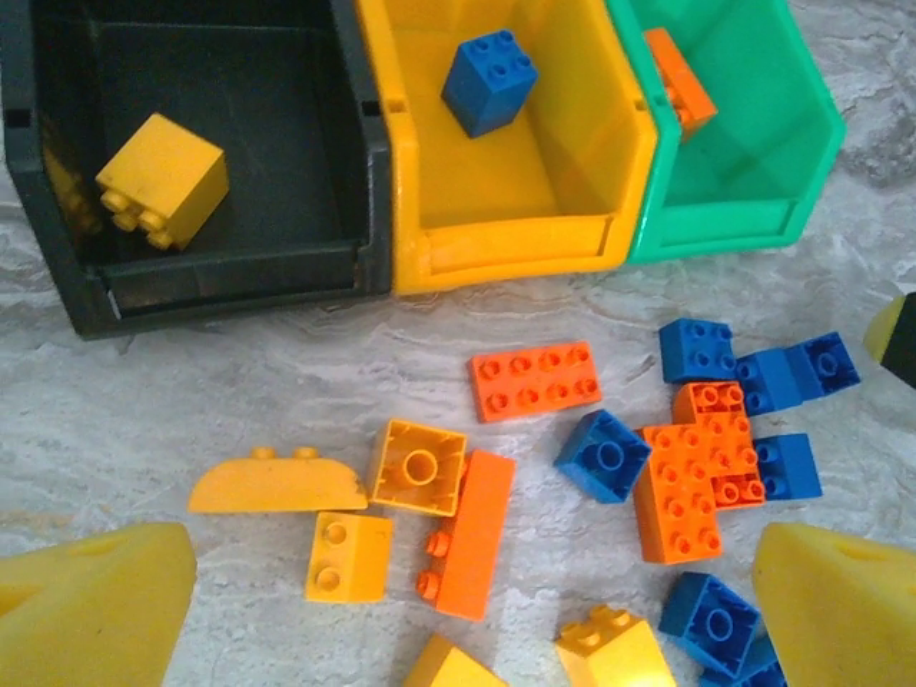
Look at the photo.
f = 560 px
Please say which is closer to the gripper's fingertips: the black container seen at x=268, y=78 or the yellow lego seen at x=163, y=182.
the yellow lego
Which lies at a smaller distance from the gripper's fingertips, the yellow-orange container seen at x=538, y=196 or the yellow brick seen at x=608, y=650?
the yellow brick
